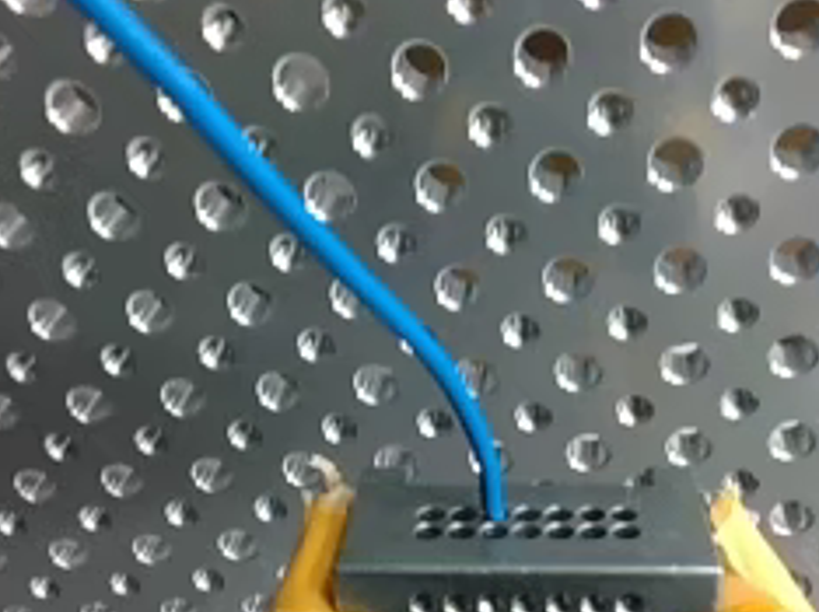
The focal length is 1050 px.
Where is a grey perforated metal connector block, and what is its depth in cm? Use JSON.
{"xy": [596, 568], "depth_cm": 11.1}
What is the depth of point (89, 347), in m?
0.21
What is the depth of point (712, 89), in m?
0.17
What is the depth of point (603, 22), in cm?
16.5
